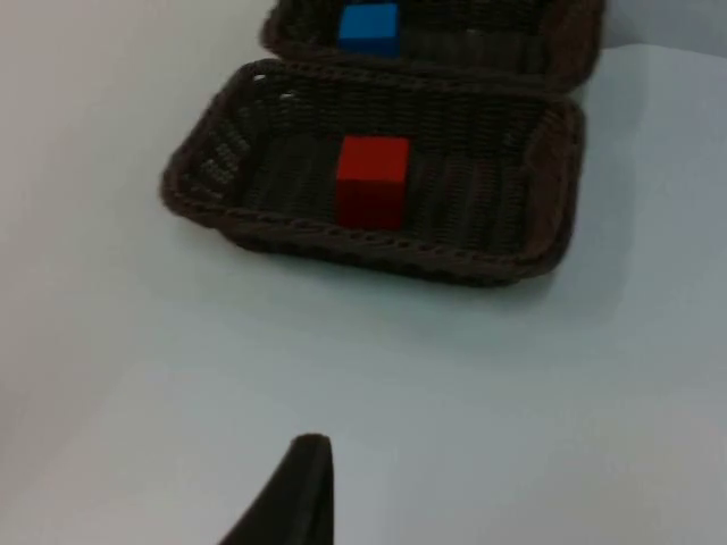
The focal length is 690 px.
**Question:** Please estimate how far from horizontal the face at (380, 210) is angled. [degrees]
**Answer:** 88

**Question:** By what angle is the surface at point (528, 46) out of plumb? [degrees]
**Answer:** 89

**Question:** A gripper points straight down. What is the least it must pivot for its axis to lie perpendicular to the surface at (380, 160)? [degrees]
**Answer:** 1

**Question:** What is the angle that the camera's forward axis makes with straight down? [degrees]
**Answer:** 42

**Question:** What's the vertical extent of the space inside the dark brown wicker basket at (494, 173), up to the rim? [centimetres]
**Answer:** 5.2

